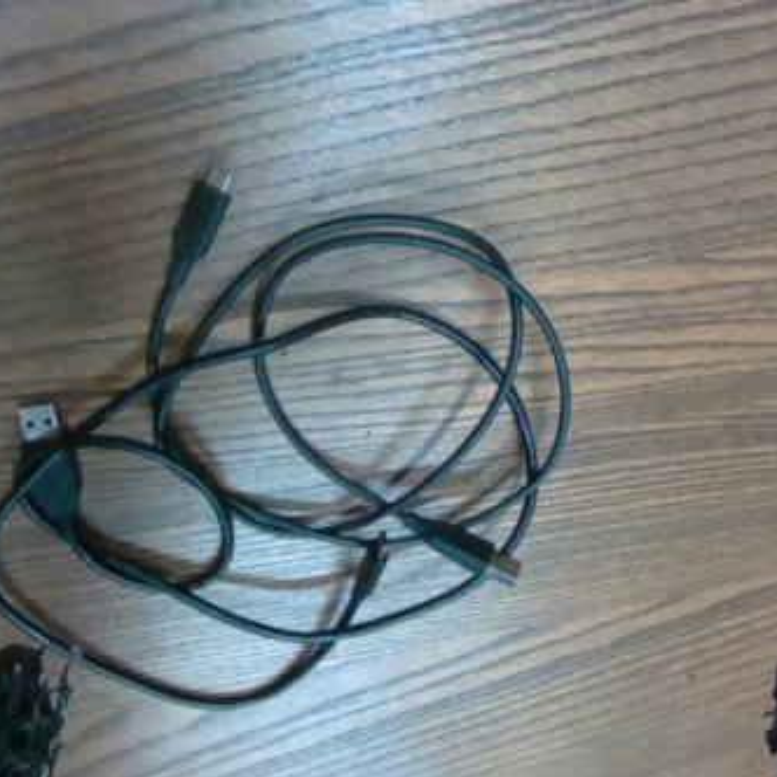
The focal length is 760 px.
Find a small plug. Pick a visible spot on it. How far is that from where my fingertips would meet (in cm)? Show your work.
Where the fingertips would meet: at (418, 691), depth ≈ 9.5 cm
Small plug: at (452, 539), depth ≈ 29.3 cm
Forward = object depth − fingertip depth = 29.3 − 9.5 = 19.8 cm
Right of the fingertips ≈ 1.1 cm
Down from the fingertips ≈ 1.1 cm
Total distance = √(forward² + right² + down²) = √(19.8² + 1.1² + 1.1²) = 19.9 cm
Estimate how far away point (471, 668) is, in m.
0.35
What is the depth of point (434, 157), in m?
0.26
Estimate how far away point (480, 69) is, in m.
0.26
